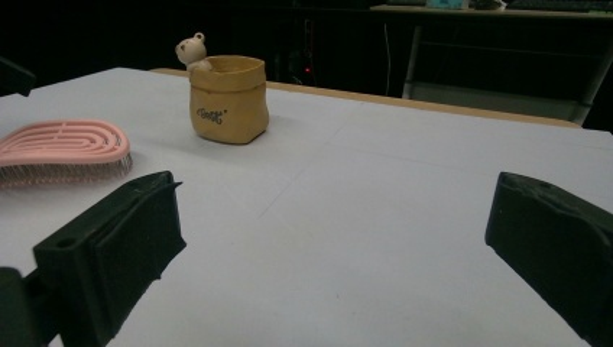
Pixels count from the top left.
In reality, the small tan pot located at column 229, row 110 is 7.5 cm wide.
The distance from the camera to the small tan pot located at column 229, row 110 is 31.2 cm.
